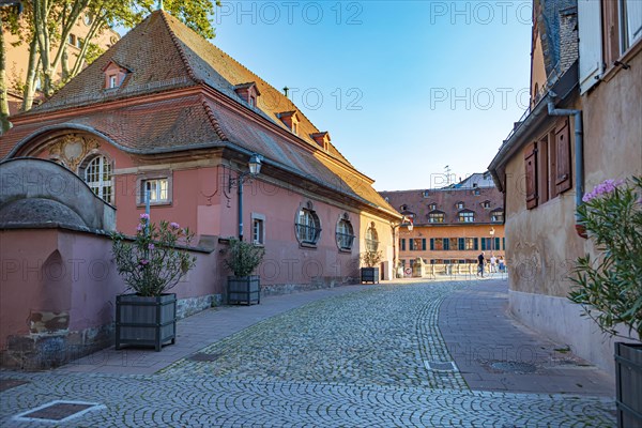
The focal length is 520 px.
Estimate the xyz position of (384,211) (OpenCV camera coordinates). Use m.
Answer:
(4.02, -0.17, 32.66)

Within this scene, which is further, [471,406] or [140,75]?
[140,75]

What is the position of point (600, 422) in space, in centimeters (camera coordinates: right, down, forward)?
(257, 191, 475)

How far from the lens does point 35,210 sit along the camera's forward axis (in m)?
7.38

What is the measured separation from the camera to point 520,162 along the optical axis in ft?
39.4

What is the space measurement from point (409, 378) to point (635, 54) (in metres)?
4.63

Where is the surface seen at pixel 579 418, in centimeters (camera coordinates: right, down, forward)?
(242, 192, 485)

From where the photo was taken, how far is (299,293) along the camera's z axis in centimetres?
1933

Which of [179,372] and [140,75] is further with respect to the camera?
[140,75]

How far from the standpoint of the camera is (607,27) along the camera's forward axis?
6.74m

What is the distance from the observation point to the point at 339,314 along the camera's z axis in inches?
500

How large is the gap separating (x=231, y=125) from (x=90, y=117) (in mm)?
5666

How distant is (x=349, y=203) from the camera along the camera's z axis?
26.5m

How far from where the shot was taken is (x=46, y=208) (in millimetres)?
7469

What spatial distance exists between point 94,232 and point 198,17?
2054cm

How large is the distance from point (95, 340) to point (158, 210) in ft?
28.5

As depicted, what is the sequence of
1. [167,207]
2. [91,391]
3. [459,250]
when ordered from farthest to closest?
[459,250], [167,207], [91,391]

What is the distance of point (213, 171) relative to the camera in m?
15.4

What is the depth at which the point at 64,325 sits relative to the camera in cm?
725

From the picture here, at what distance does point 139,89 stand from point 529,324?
1482 centimetres

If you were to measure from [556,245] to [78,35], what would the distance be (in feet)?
123

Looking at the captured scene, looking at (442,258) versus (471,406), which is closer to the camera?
(471,406)

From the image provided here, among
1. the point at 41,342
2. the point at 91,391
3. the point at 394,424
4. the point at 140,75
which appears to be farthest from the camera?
the point at 140,75
